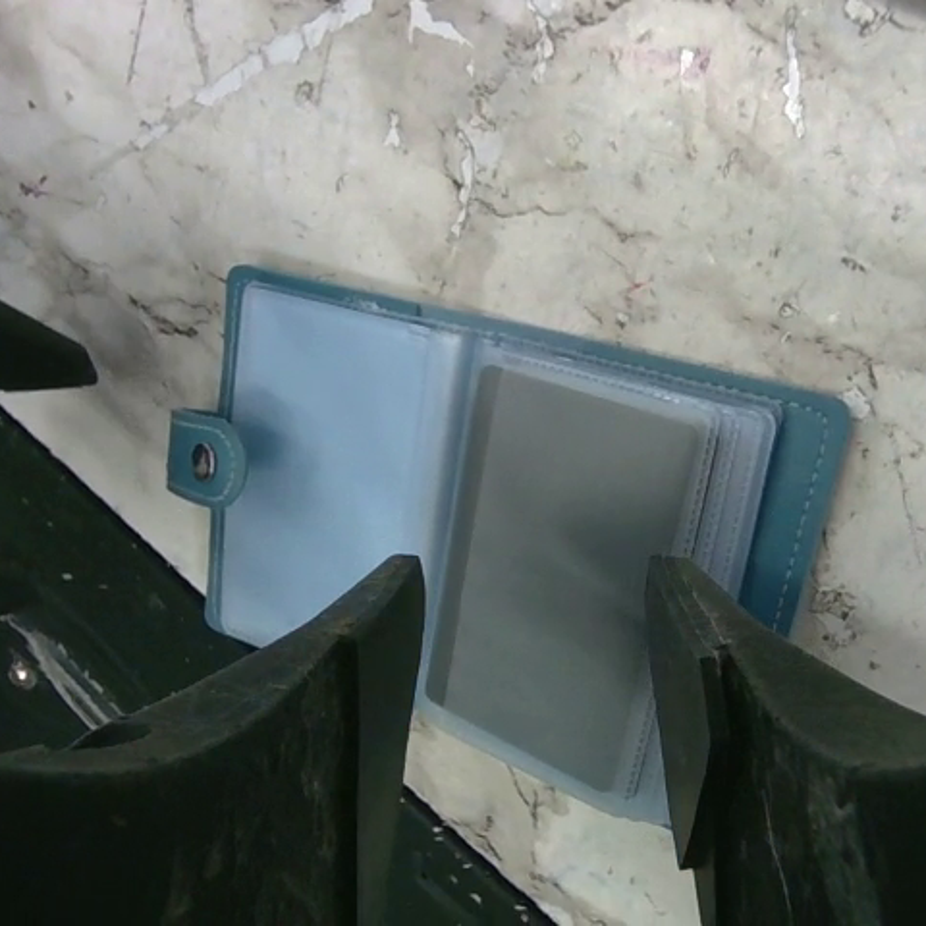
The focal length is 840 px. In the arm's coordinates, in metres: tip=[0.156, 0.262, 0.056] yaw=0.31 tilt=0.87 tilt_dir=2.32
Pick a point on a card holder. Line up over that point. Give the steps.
Card holder: at (516, 452)
Where the gripper would land: (612, 539)
Error right in the picture ≈ -0.024 m
Error up in the picture ≈ 0.018 m
Picture right, in the arm's axes = (cos(yaw), sin(yaw)) = (cos(0.31), sin(0.31)) = (0.952, 0.305)
Picture up, in the arm's axes = (-sin(yaw), cos(yaw)) = (-0.305, 0.952)
Move = error right × picture right + error up × picture up = -0.024 × (0.952, 0.305) + 0.018 × (-0.305, 0.952) = (-0.028, 0.010) m
Goal = tip + move = (0.156, 0.262) + (-0.028, 0.010) = (0.128, 0.272) m
Distance to move = √((-0.028)² + 0.010²) = 0.030 m
Lined up before moving (within 0.02 m)? 0.030 ≥ 0.02, so no
